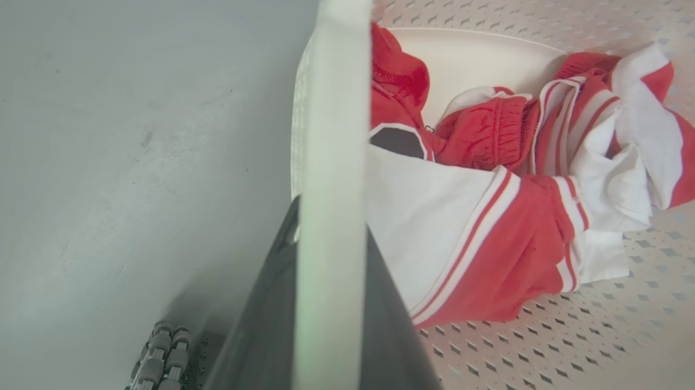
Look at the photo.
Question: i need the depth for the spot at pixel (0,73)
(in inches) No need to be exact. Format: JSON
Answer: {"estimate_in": 8}

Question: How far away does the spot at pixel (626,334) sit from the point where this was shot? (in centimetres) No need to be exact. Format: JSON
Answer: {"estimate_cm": 24}

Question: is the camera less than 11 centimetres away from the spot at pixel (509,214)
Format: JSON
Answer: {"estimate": false}

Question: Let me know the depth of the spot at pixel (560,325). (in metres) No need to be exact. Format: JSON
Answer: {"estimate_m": 0.25}

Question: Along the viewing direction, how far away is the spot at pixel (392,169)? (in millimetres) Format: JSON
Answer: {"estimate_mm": 188}

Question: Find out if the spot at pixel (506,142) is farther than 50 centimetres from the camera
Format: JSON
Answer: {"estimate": false}

